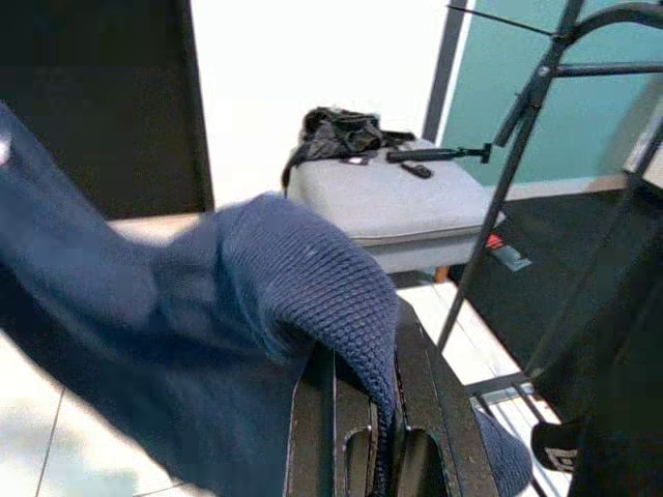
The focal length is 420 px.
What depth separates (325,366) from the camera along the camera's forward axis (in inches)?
2.93

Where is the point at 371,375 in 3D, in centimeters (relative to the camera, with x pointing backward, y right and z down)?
(-6.9, 0.7, 2.2)

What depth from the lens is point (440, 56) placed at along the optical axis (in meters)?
1.387

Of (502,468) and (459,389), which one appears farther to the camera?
(502,468)

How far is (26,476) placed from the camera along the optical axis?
2.832ft

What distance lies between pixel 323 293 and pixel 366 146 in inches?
50.14

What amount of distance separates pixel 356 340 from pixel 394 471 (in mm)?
22

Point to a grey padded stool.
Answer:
(383, 207)

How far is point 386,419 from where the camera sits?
68 mm

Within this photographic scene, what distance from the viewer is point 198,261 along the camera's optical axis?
0.383 ft

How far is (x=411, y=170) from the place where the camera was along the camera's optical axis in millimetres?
1274

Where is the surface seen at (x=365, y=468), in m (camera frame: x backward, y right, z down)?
(-0.065, 0.005, 0.035)

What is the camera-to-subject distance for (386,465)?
70 millimetres

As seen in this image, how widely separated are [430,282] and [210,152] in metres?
0.849

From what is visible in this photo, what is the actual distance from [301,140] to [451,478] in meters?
1.425

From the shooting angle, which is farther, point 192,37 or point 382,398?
point 192,37

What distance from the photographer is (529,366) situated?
3.272 feet

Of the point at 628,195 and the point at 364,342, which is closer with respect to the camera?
the point at 364,342
